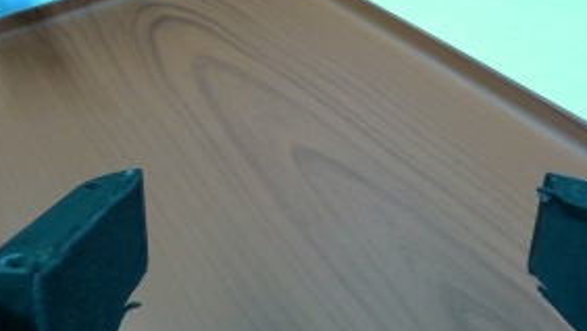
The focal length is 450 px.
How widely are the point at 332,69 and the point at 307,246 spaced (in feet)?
0.41

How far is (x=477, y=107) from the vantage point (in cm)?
24.5

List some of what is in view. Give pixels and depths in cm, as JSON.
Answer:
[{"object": "tray", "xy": [269, 165], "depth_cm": 22.6}]

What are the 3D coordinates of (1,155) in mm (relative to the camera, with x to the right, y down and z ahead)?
(-158, -6, 241)

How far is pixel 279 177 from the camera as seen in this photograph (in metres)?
0.22

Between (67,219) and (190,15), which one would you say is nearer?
(67,219)

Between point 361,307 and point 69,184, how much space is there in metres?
0.15

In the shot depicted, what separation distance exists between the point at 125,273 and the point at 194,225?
123mm

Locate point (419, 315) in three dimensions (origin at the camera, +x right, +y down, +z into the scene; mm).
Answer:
(47, 56, 170)

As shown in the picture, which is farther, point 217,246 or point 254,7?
point 254,7

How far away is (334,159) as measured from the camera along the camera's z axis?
0.23m

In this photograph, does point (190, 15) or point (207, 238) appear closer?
point (207, 238)

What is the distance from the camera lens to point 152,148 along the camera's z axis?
239mm

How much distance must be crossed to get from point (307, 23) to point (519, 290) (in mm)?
217

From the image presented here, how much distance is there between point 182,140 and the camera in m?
0.24

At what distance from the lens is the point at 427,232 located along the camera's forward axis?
0.19 meters

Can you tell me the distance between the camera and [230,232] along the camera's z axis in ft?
0.66

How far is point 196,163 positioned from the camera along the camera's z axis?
0.754ft
